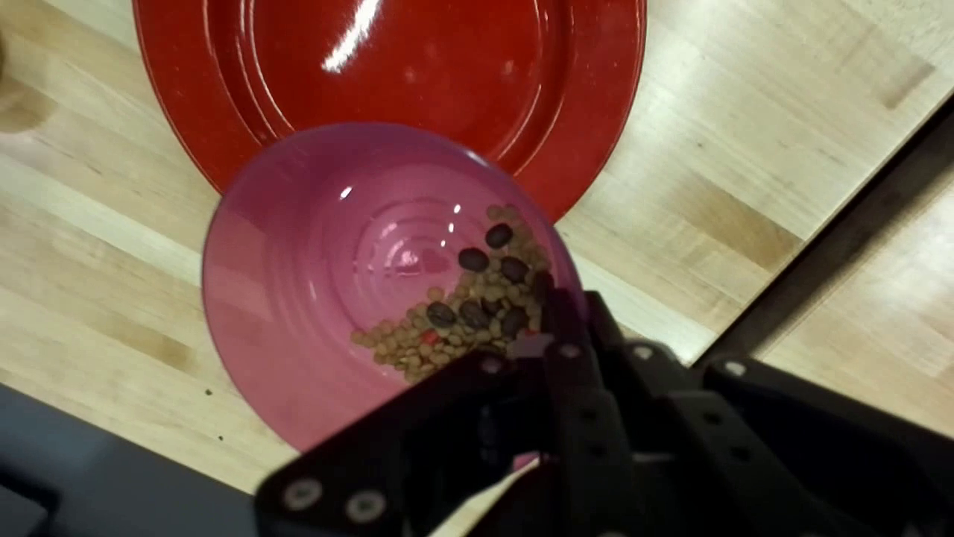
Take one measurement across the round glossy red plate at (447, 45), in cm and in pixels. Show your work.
Real size ≈ 25.7 cm
Edges: (162, 110), (629, 110)
Apparent size = 629 - 162 = 467 px
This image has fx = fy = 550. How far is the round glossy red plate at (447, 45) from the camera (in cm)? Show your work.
Distance = focal length · real size / apparent size = 550 · 25.7 / 467 = 30.3 cm
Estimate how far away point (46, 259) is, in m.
0.388
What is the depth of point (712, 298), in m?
0.364
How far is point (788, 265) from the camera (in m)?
0.361
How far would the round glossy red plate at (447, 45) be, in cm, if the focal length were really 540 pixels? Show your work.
Distance = focal length · real size / apparent size = 540 · 25.7 / 467 = 29.7 cm
